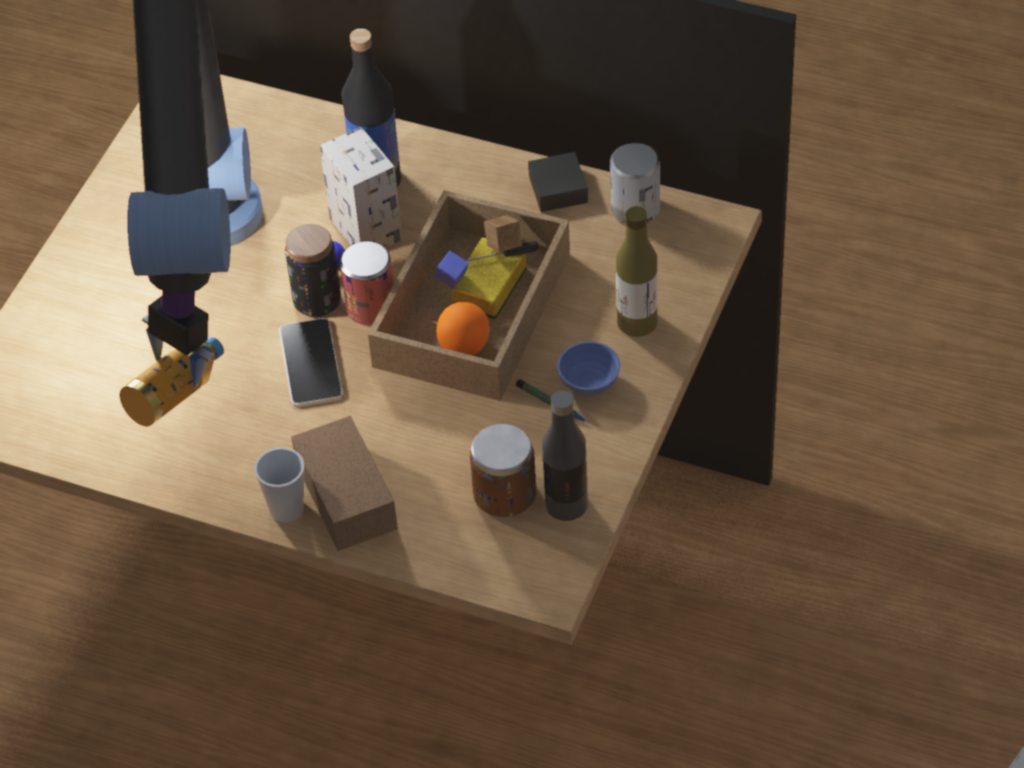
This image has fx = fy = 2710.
- Could you figure out which of the jar at (x=312, y=270) and point (x=87, y=712) is farther away? Format: JSON
- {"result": "point (x=87, y=712)"}
- Say how far the screwdriver at (x=514, y=251) is from the phone at (x=310, y=362). Give it in metres. Format: JSON
- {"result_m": 0.35}
- In the actual world, the jar at (x=312, y=270) is how far from point (x=405, y=15)? Give it in metres. Format: JSON
- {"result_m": 0.51}
- camera to the screwdriver at (x=514, y=251) distance pls
Give it in metres. Format: JSON
- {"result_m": 4.01}
- Depth reading at the phone at (x=310, y=362)? Give it in metres. Format: JSON
- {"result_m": 3.95}
- From this vantage point, how far off is point (x=221, y=315)? Give it in metres. Format: JSON
- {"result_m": 4.03}
- what is distance of point (x=497, y=376) to the camera
Give it in metres. Format: JSON
- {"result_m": 3.86}
